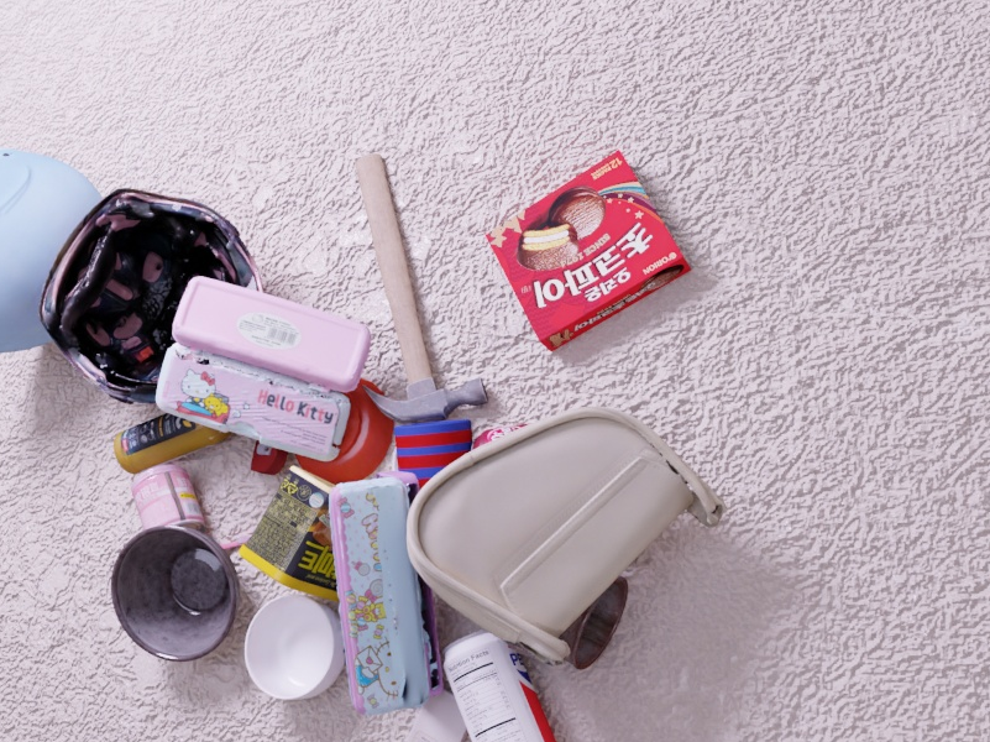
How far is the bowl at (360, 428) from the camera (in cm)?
120.0
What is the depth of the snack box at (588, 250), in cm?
110.6
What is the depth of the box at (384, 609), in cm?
105.4
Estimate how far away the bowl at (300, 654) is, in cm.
115.0
